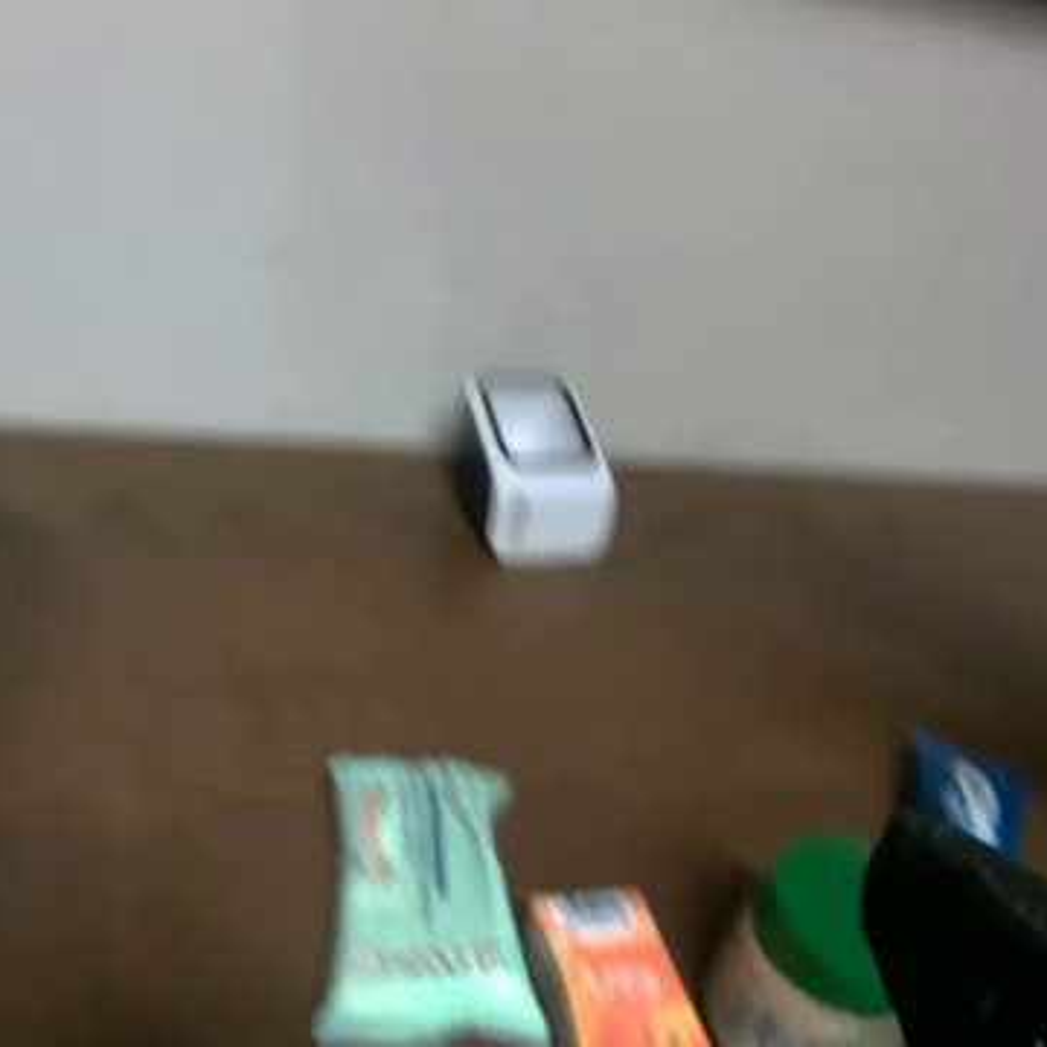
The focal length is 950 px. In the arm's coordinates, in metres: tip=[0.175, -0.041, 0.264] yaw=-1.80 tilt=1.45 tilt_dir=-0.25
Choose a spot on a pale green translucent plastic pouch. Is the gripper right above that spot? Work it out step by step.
Pale green translucent plastic pouch: pixel (426, 987)
Where the gripper would land: below the picture
Offset right in the picture ≈ 0.052 m
Offset up in the picture ≈ 0.145 m
Picture right, in the arm's axes = (cos(yaw), sin(yaw)) = (cos(-1.80), sin(-1.80)) = (-0.227, -0.974)
Picture up, in the arm's axes = (-sin(yaw), cos(yaw)) = (0.974, -0.227)
Move = offset right × picture right + offset up × picture up = 0.052 × (-0.227, -0.974) + 0.145 × (0.974, -0.227) = (0.129, -0.084) m
Target = tip + move = (0.175, -0.041) + (0.129, -0.084) = (0.304, -0.125) m
Distance to move = √(0.129² + (-0.084)²) = 0.154 m
Lined up (within 0.02 m)? 0.154 ≥ 0.02, so no
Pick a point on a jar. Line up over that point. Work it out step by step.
Jar: pixel (795, 984)
Where the gripper would land: below the picture
Offset right in the picture ≈ 0.179 m
Offset up in the picture ≈ 0.132 m
Picture right, in the arm's axes = (cos(yaw), sin(yaw)) = (cos(-1.80), sin(-1.80)) = (-0.227, -0.974)
Picture up, in the arm's axes = (-sin(yaw), cos(yaw)) = (0.974, -0.227)
Move = offset right × picture right + offset up × picture up = 0.179 × (-0.227, -0.974) + 0.132 × (0.974, -0.227) = (0.088, -0.204) m
Target = tip + move = (0.175, -0.041) + (0.088, -0.204) = (0.263, -0.245) m
Distance to move = √(0.088² + (-0.204)²) = 0.222 m
Lined up already (within 0.02 m)? 0.222 ≥ 0.02, so no
